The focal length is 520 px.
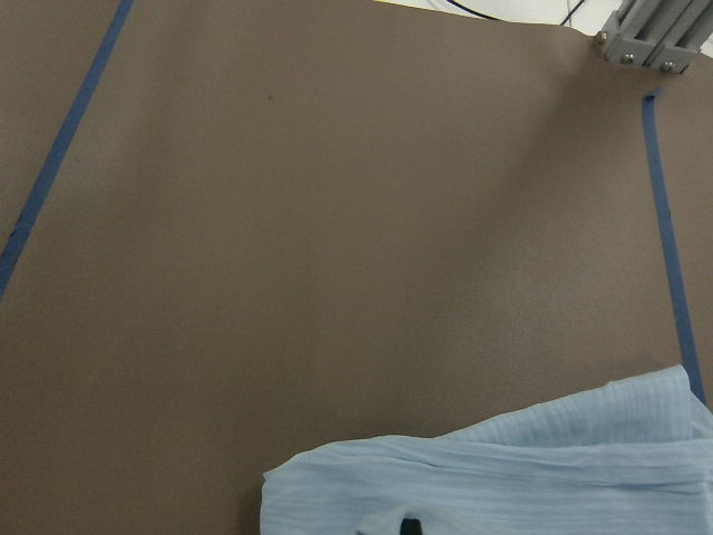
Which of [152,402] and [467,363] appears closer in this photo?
[152,402]

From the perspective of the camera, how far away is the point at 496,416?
28.1 centimetres

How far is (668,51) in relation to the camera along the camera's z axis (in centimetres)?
38.6

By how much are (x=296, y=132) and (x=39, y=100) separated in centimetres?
17.0

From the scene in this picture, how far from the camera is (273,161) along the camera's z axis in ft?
1.108

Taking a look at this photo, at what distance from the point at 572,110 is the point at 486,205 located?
11.4 centimetres

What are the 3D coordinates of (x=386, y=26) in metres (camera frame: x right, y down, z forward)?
(0.022, -0.189, 0.401)

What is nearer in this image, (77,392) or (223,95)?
(77,392)

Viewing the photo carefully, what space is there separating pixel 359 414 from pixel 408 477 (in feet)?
0.135

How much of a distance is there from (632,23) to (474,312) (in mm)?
249

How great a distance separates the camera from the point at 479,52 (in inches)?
15.68

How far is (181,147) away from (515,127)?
230mm

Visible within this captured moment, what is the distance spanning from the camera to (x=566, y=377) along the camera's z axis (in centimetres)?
29.5

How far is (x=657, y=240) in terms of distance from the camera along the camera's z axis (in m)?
0.342

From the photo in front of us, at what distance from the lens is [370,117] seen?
1.185ft

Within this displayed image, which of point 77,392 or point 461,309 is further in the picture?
point 461,309

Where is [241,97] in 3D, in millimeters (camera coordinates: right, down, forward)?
(-80, -119, 357)

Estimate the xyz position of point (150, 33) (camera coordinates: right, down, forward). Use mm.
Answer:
(-148, -171, 373)

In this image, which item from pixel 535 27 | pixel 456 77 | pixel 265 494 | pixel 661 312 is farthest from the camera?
pixel 535 27

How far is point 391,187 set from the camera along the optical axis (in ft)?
1.110

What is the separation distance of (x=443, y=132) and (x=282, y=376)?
0.202 metres

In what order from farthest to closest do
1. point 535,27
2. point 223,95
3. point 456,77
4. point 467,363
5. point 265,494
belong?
point 535,27
point 456,77
point 223,95
point 467,363
point 265,494

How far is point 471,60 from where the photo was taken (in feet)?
1.293
